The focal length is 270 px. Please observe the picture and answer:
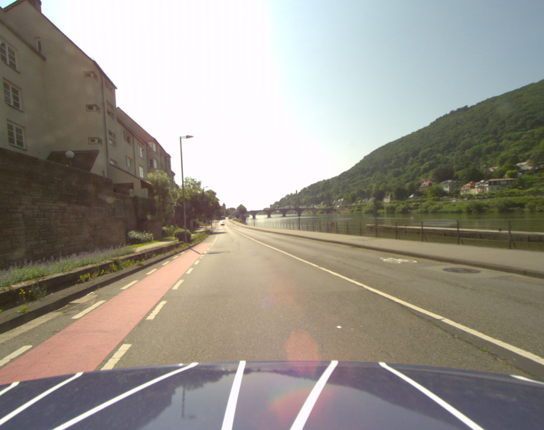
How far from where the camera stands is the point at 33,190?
9.16 metres

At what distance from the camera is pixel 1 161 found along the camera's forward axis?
7897 millimetres

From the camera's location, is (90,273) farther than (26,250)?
No

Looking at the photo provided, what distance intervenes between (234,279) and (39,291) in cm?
454

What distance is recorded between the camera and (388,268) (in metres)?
9.50

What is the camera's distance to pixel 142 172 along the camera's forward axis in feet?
112

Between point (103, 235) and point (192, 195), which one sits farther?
point (192, 195)

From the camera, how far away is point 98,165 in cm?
2075

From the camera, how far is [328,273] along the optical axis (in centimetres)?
860

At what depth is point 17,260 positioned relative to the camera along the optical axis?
820cm

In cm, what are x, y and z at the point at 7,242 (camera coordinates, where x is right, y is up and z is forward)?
(-858, -87, 787)

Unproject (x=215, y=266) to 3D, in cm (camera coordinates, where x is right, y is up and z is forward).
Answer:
(-224, -199, 1033)

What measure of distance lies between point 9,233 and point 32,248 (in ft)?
3.58

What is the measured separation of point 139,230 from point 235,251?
38.7ft

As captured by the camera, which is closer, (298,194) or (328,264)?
(328,264)

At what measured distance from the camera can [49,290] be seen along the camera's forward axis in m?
5.08

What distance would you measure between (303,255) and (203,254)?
5.31m

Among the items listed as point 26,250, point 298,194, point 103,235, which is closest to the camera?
point 26,250

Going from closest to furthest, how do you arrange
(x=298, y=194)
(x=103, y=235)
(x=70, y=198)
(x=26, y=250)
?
(x=26, y=250), (x=70, y=198), (x=103, y=235), (x=298, y=194)

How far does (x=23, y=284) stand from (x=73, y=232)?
776cm

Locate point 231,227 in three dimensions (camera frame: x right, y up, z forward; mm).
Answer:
(-11251, -3368, 72156)

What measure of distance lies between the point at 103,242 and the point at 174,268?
7030mm

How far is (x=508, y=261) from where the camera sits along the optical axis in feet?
29.9
